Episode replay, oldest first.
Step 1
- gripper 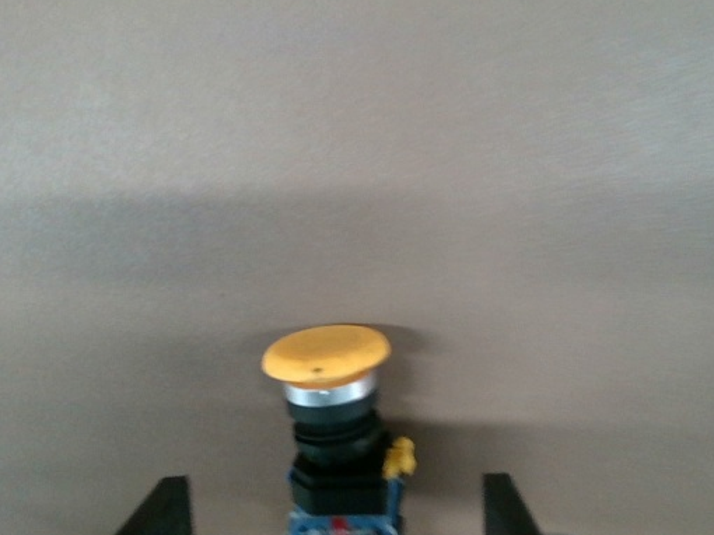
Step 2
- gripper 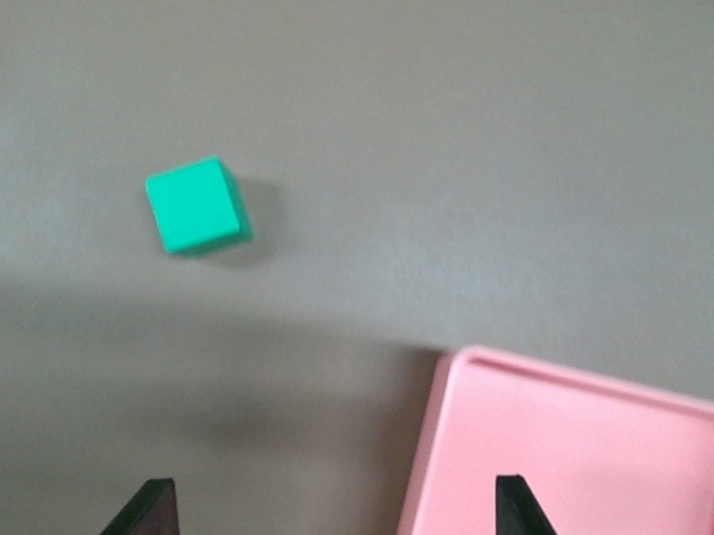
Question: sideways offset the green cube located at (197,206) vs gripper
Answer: 9.6cm left

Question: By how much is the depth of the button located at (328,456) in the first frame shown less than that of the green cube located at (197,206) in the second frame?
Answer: 16.8cm

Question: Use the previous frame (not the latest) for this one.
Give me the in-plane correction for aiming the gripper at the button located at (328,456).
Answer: 0.3cm left / 0.7cm up

